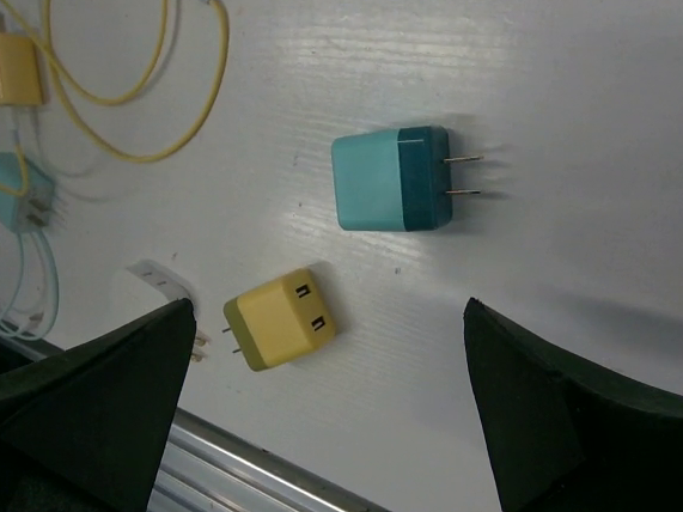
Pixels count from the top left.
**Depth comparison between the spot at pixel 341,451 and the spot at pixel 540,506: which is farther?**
the spot at pixel 341,451

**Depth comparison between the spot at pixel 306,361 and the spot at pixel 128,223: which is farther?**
the spot at pixel 128,223

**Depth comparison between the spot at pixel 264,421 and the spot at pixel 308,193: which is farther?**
the spot at pixel 264,421

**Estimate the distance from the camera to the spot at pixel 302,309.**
229mm

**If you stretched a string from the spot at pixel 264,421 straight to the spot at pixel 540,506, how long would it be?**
220mm

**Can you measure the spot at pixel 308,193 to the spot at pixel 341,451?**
145mm

